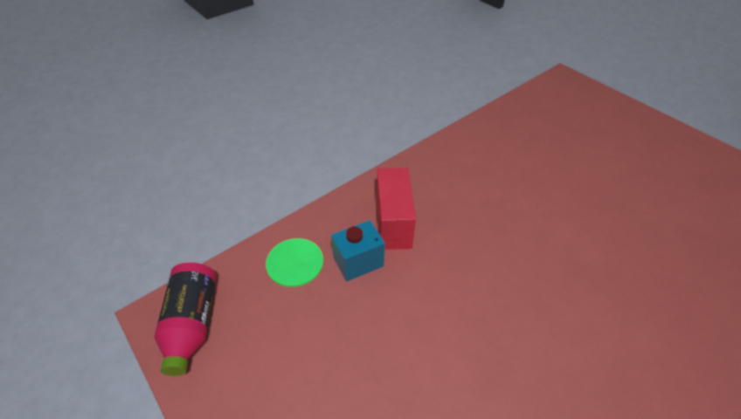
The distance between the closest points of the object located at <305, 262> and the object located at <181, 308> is 7 cm.
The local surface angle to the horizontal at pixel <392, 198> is 0°.
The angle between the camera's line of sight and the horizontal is 49°.
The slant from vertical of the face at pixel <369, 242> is 90°.
